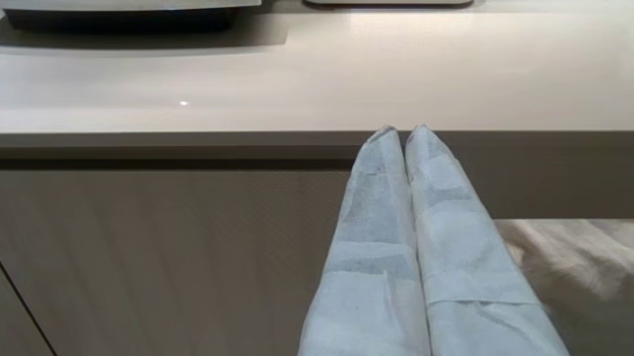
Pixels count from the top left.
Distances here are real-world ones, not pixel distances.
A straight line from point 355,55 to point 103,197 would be 256 mm long.
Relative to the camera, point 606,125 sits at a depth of 448 mm.
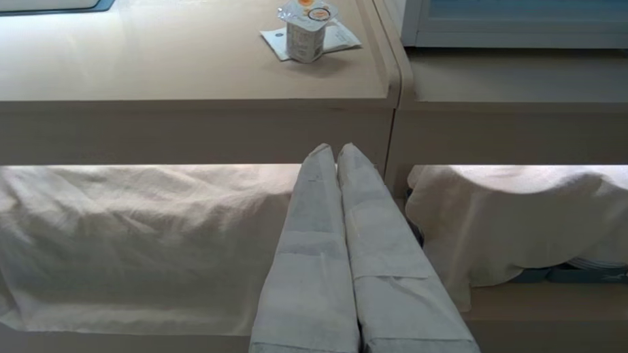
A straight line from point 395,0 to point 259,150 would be 290 mm long.
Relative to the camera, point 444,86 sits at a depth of 560 mm.
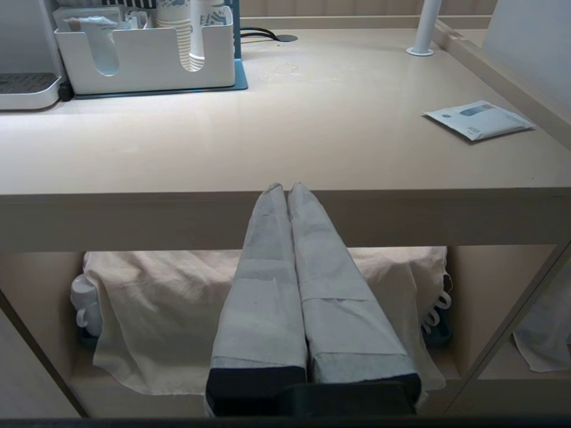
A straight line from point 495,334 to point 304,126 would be 504 mm long.
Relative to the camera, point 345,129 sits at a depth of 571 mm.
